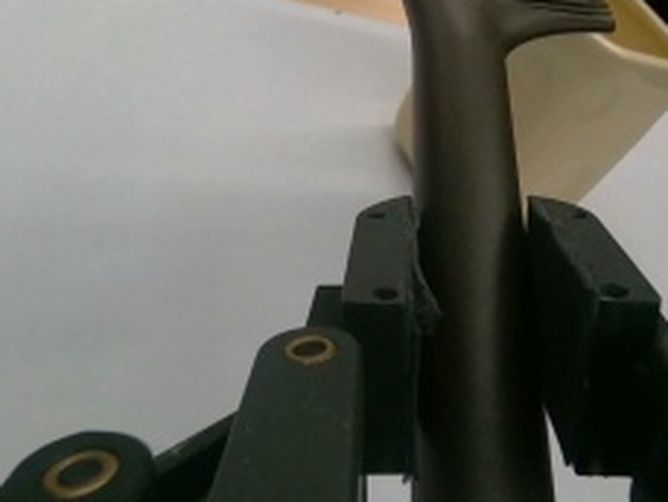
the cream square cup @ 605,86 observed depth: 9 inches
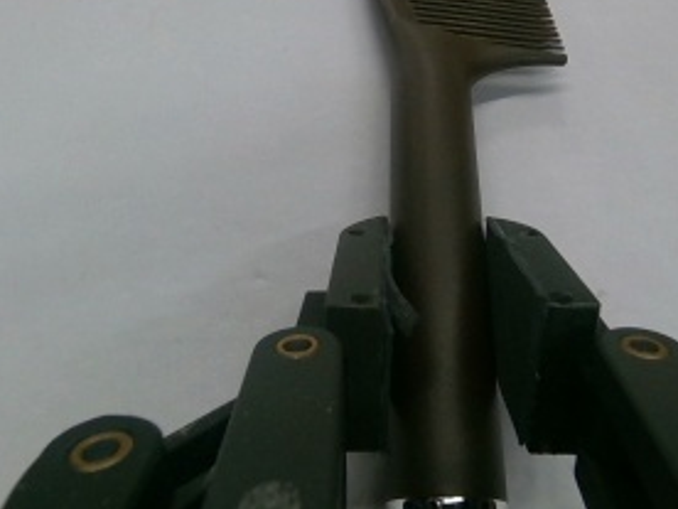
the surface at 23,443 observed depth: 4 inches
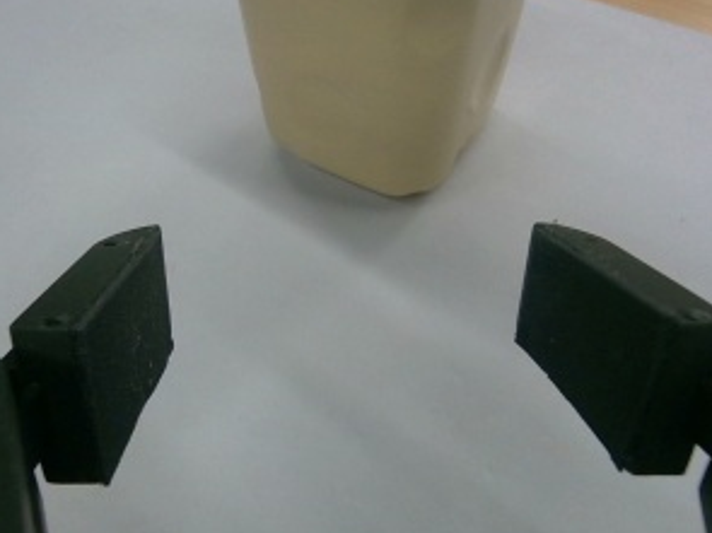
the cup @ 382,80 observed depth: 7 inches
